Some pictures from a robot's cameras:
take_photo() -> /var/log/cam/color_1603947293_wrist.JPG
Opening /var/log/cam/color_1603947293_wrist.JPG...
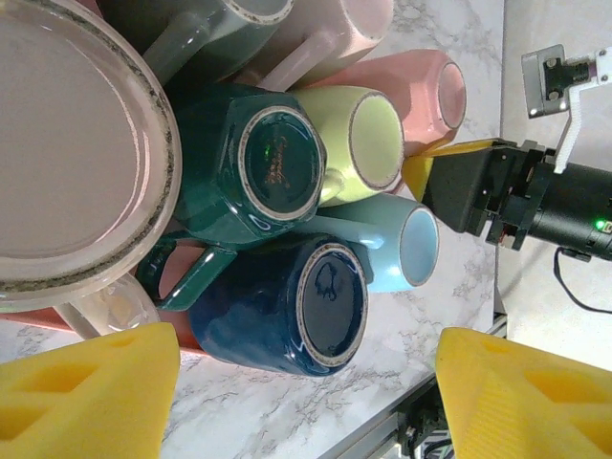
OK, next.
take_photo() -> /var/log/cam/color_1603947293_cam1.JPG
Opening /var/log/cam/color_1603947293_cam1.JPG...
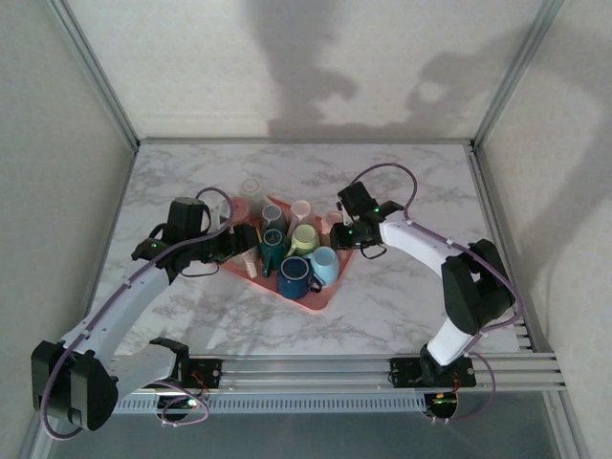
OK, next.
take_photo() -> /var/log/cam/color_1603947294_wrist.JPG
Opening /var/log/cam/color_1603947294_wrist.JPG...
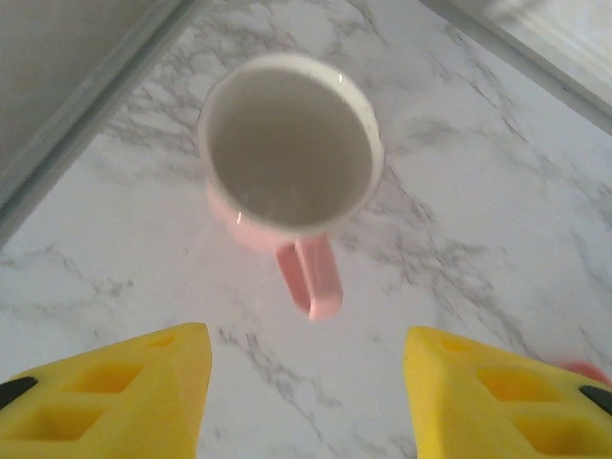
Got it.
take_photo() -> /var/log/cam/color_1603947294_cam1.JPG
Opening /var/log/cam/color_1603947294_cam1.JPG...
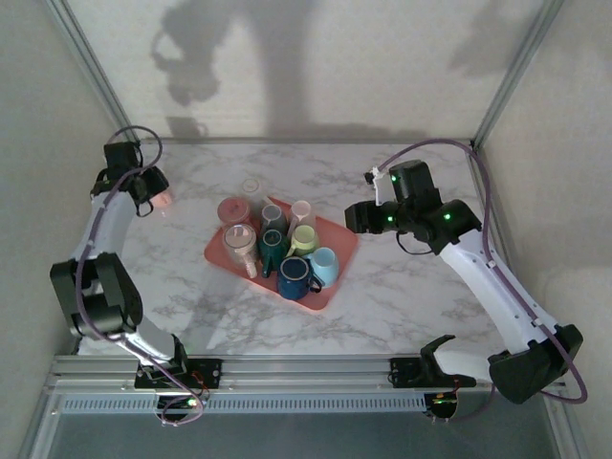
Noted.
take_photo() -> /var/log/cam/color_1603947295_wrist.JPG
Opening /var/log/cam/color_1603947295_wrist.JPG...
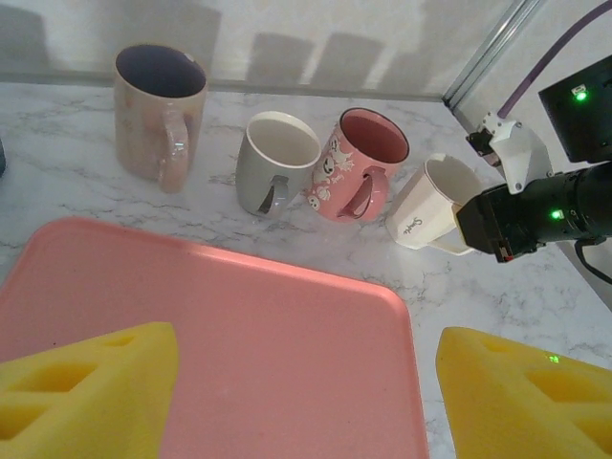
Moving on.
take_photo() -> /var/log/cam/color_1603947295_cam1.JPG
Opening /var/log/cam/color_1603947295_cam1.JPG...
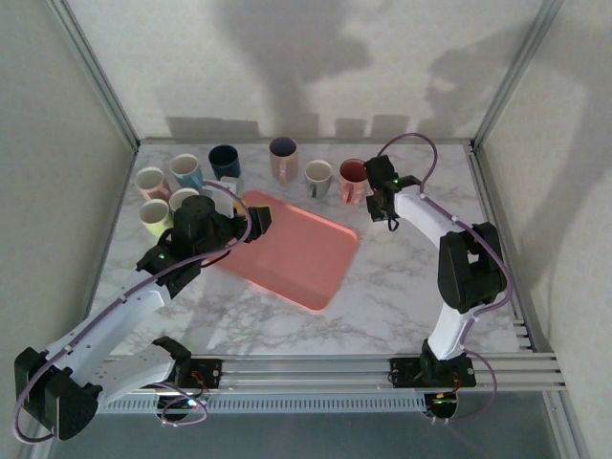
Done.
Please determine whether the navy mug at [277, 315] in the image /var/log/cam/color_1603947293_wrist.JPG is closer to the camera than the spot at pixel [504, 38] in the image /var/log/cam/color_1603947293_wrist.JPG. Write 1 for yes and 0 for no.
1
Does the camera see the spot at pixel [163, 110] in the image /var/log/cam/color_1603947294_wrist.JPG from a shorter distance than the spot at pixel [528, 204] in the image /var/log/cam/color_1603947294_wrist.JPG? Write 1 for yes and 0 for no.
1
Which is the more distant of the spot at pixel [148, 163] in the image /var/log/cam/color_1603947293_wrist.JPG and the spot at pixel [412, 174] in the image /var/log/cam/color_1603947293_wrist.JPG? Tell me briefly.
The spot at pixel [412, 174] in the image /var/log/cam/color_1603947293_wrist.JPG is deeper.
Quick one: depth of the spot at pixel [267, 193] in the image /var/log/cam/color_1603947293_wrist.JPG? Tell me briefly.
It's roughly 14.9 centimeters from the lens.
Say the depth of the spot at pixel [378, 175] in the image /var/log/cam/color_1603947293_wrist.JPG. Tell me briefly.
Roughly 21.9 centimeters from the viewpoint.
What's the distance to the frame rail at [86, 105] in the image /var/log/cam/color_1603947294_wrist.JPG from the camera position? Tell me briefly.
25.9 centimeters.
